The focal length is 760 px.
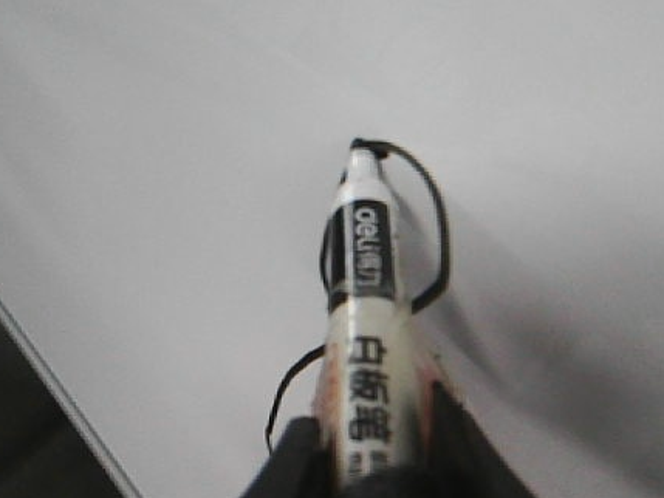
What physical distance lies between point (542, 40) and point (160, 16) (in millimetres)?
132

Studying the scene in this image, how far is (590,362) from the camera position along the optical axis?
15.1 cm

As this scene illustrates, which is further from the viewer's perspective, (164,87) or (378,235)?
(164,87)

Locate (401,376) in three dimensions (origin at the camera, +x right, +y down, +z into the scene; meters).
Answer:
(0.011, 0.021, 0.125)

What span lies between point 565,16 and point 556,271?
0.049 m

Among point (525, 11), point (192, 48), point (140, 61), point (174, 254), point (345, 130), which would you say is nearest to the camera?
point (525, 11)

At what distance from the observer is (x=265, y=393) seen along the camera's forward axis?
261 mm

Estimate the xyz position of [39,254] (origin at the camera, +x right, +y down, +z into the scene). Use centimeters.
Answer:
(-14.8, 0.3, 39.8)

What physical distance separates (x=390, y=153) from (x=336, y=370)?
6.7 cm

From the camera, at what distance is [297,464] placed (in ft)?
0.318

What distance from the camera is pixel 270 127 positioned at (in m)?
0.209

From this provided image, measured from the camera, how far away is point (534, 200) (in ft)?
0.490

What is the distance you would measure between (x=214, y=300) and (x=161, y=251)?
3.3 cm

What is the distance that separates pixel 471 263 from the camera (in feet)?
0.552

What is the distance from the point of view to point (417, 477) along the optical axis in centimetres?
9.1

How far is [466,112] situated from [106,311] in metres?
0.243

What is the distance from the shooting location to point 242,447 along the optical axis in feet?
0.949

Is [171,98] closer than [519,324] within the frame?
No

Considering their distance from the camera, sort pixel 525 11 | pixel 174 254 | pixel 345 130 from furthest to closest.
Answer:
pixel 174 254
pixel 345 130
pixel 525 11

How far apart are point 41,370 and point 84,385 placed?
3.04 inches

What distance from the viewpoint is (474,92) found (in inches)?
6.00

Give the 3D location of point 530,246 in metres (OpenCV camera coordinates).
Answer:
(0.040, 0.000, 0.154)

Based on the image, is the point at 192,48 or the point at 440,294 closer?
the point at 440,294
